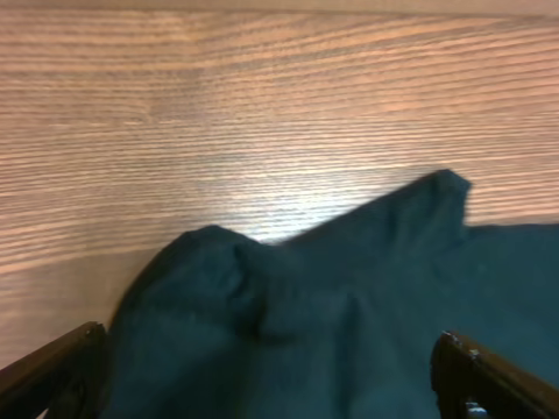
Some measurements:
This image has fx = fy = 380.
Prompt: Estimate the real-world distance between the point at (369,42) and the point at (315,375). I need it in cm.
Response: 23.7

Prompt: How far back from the lens is the point at (63,154) in cm?
Response: 23.5

Prompt: Looking at this photo, what's the depth of the point at (319,194) in cm?
Response: 25.6

Prompt: Can you measure the point at (142,116) to the point at (63,154) in cm?
Response: 5.4

Prompt: Can you tell me whether the point at (369,42) or the point at (189,359) is closer to the camera?
Response: point at (189,359)

